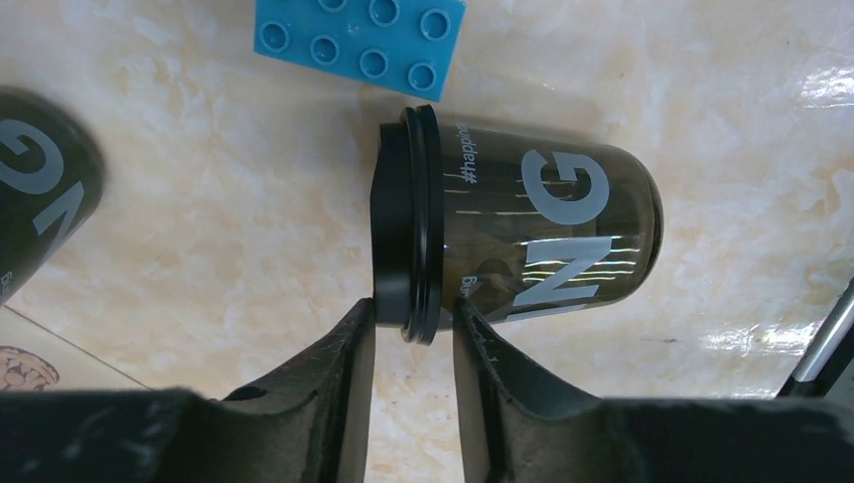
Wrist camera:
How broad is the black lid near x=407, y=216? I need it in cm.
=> roughly 2.2 cm
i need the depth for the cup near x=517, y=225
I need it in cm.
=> The camera is 13.8 cm from the cup near x=517, y=225.
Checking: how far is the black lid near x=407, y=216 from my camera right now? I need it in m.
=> The black lid near x=407, y=216 sits about 0.130 m away.
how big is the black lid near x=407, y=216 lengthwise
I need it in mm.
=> It measures roughly 78 mm.
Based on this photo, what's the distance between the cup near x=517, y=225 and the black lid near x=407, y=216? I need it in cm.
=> Roughly 3.5 cm.
